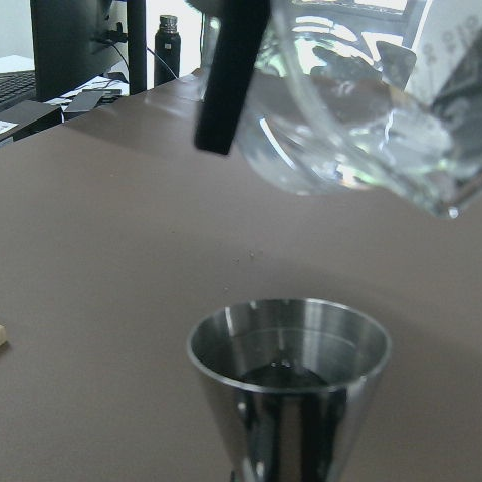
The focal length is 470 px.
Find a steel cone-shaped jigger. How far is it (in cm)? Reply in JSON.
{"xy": [290, 369], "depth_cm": 13.2}
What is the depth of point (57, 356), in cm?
40.4
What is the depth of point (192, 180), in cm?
71.9
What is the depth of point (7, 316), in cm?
43.5
